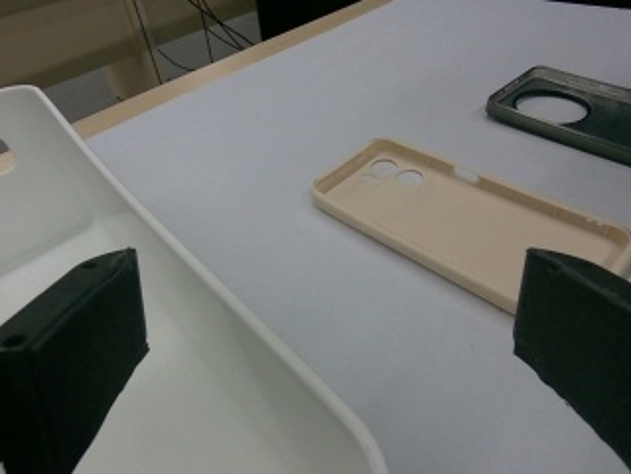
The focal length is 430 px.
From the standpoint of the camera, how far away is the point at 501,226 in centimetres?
24.7

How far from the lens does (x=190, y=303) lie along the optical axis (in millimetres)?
151

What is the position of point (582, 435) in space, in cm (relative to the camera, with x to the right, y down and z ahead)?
(9.9, 7.4, 16.2)

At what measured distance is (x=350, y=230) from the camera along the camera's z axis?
0.840 feet

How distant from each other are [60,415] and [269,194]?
0.763ft

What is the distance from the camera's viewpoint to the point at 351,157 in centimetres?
29.5

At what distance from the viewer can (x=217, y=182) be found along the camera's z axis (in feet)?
0.998

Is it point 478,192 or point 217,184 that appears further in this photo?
point 217,184

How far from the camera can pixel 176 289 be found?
0.158 meters

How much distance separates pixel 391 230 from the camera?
25.2 centimetres

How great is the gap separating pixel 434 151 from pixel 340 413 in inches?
10.19

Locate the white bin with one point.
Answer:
(204, 297)

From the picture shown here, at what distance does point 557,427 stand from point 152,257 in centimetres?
16.8

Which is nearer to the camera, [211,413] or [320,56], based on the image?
[211,413]

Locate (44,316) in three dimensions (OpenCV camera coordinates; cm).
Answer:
(-4.3, 1.3, 6.5)

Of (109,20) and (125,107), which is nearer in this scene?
(125,107)

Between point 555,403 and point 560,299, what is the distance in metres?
0.116

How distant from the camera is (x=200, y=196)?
29.4 centimetres
